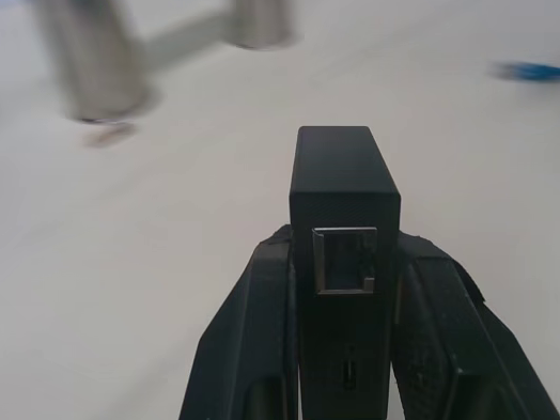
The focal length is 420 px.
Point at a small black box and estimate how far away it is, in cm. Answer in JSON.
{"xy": [343, 190], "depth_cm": 7.3}
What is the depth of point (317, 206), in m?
0.07
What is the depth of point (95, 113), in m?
0.28
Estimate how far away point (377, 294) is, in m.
0.08
